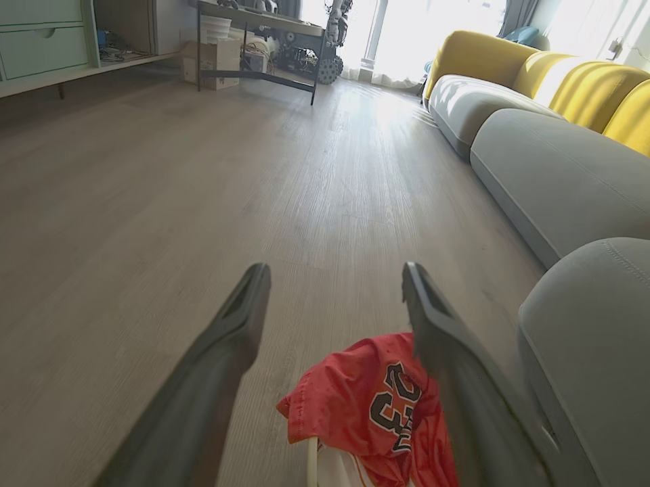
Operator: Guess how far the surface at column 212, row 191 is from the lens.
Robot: 1.10 metres
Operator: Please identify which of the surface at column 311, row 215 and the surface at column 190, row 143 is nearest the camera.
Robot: the surface at column 311, row 215
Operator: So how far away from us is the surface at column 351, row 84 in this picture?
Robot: 3.30 metres
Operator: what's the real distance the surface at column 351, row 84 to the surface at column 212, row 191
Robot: 2.71 metres
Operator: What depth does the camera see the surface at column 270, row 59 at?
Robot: 3.19 metres
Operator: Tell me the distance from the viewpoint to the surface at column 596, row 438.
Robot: 0.43 metres
